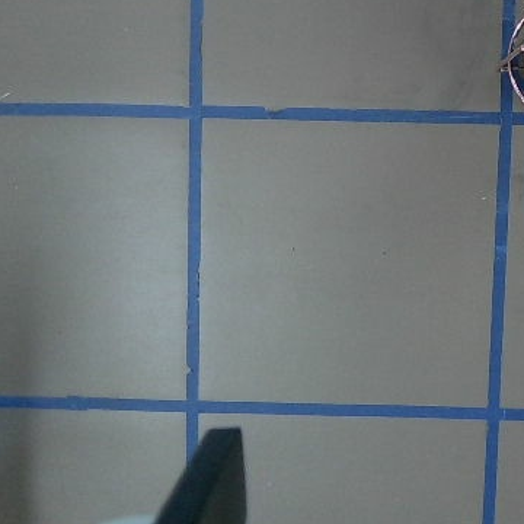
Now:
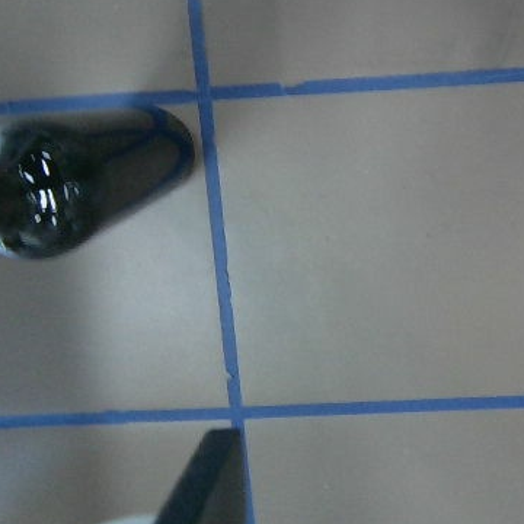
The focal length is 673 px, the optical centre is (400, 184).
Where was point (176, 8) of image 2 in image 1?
[180, 32]
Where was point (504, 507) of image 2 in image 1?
[435, 516]
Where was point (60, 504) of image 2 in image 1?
[11, 488]
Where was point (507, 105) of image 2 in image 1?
[463, 142]
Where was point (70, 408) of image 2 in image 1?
[34, 393]
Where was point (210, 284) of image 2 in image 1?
[181, 283]
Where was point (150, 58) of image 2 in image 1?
[151, 74]
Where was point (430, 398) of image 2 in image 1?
[374, 405]
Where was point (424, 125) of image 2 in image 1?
[389, 154]
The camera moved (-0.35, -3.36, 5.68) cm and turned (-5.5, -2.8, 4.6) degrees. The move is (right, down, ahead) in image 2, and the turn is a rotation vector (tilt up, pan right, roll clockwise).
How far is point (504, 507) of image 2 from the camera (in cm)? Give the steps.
Match in image 1: (435, 516)
Lens distortion: small
With the camera's turn undone = (435, 516) rotated by (5.5, 2.8, -4.6) degrees = (489, 435)
Disparity in y = 435 − 507 = -72 px
Pixels from centre = 435 − 184 = 251 px
Depth = (focal length × move down − pixels from centre × move ahead) / disparity = (673 × (-3.36) − 251 × 5.68) / (-72) = (-2261.28 − 1425.68) / (-72) = -3686.96 / (-72) = 51.2 cm
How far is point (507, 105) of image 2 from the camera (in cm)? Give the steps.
Match in image 1: (463, 142)
Lens distortion: small
With the camera's turn undone = (463, 142) rotated by (5.5, 2.8, -4.6) degrees = (491, 70)
Disparity in y = 70 − 105 = -35 px
Pixels from centre = 70 − 184 = -114 px
Depth = (focal length × move down − pixels from centre × move ahead) / disparity = (673 × (-3.36) − (-114) × 5.68) / (-35) = (-2261.28 − (-647.52)) / (-35) = -1613.76 / (-35) = 46.1 cm
